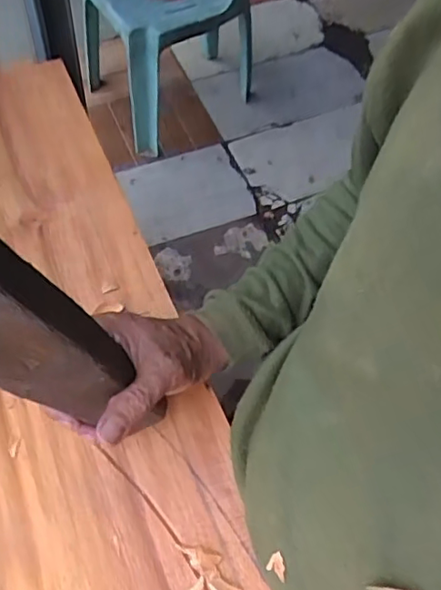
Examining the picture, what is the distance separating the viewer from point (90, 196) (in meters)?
0.59

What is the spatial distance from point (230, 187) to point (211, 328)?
1393 millimetres

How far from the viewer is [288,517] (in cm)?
35.4

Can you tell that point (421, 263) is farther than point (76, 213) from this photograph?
No

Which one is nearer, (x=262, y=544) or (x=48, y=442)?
(x=262, y=544)

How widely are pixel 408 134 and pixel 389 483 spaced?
0.18 m

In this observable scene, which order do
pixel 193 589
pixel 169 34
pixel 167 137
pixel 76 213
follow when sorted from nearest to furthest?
pixel 193 589 → pixel 76 213 → pixel 169 34 → pixel 167 137

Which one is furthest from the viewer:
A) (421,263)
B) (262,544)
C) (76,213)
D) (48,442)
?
(76,213)

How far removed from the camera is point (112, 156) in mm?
1833

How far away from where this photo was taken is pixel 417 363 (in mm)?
271

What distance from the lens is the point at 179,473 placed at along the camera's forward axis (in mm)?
458

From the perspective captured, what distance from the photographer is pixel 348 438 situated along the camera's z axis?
1.049 ft

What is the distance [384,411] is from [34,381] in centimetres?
19.3

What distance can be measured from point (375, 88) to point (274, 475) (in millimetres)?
236

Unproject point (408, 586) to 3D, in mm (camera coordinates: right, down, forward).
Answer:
(95, 148, 299)

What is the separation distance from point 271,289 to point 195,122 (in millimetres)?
1458

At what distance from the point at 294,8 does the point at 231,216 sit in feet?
3.30

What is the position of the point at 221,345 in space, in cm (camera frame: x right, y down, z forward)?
(0.0, 3.9, 44.3)

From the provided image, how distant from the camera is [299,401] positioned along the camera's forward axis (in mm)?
362

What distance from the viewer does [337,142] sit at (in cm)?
192.1

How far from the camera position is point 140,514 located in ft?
1.45

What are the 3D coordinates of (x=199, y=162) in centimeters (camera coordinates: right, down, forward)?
(-7.1, -41.6, 182.5)

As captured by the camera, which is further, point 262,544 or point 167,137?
point 167,137
